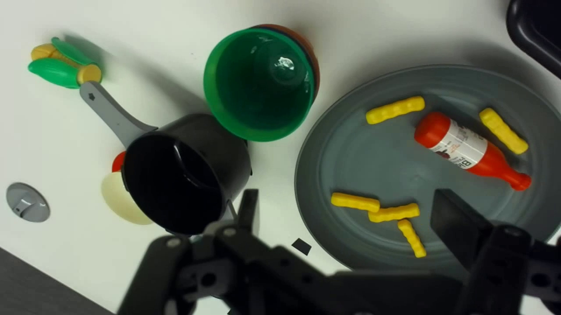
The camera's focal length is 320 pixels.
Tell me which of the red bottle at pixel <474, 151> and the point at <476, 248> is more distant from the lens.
red bottle at pixel <474, 151>

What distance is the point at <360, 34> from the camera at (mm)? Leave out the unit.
294

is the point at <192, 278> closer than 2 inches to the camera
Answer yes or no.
no

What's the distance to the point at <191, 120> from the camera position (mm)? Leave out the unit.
337

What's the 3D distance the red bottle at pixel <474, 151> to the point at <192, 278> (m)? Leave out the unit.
0.266

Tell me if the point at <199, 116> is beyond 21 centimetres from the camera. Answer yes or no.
yes

